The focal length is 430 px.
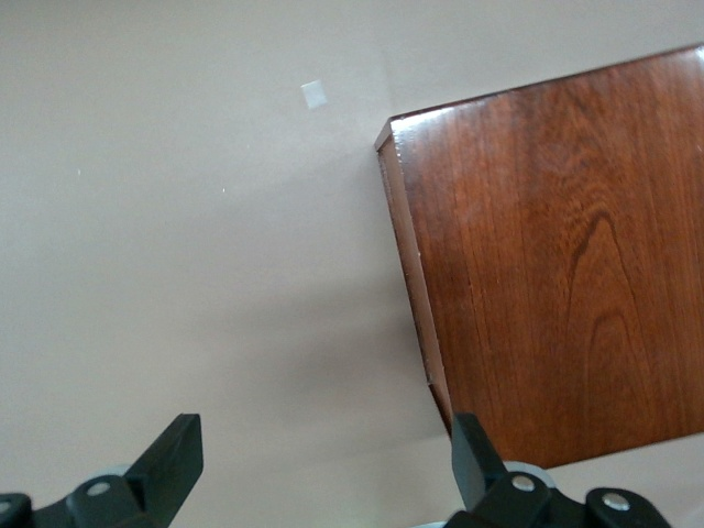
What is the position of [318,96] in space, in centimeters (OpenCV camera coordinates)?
(-4.6, -21.5, 52.9)

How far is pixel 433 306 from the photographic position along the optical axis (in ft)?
1.190

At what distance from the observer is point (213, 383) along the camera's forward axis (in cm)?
59.2

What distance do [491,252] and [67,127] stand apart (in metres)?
0.527

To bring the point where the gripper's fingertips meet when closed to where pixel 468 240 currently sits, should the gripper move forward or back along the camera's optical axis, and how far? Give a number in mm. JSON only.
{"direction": "forward", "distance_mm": 189}

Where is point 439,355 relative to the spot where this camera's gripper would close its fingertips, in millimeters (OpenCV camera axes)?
(86, 16, 221)

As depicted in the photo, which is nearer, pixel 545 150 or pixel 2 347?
pixel 545 150

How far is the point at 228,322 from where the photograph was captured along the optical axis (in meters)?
0.577

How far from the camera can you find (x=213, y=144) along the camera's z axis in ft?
1.754

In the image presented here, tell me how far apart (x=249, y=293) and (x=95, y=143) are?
26.8cm

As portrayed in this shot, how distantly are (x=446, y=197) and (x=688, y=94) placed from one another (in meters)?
0.209

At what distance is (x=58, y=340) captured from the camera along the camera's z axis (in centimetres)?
57.5

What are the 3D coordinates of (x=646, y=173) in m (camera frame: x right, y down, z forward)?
(0.239, -0.079, 0.348)

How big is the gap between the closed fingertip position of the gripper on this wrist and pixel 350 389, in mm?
448

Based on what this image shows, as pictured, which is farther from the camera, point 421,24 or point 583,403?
point 421,24

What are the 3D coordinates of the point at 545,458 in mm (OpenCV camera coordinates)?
(176, 176, 393)

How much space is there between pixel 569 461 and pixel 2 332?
0.705 meters

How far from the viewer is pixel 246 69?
0.520 metres

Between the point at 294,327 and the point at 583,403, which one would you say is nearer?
the point at 583,403

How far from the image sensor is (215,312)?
57.4cm

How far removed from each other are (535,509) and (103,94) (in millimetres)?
612

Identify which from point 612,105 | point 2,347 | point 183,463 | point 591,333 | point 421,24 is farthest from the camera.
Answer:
point 2,347

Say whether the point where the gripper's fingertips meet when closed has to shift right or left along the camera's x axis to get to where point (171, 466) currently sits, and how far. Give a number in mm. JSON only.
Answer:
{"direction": "left", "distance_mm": 45}

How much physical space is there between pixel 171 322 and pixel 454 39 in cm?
51.7

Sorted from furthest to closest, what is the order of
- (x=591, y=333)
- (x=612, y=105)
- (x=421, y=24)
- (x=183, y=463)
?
(x=421, y=24), (x=591, y=333), (x=612, y=105), (x=183, y=463)

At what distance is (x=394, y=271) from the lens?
22.43 inches

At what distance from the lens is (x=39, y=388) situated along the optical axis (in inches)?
23.11
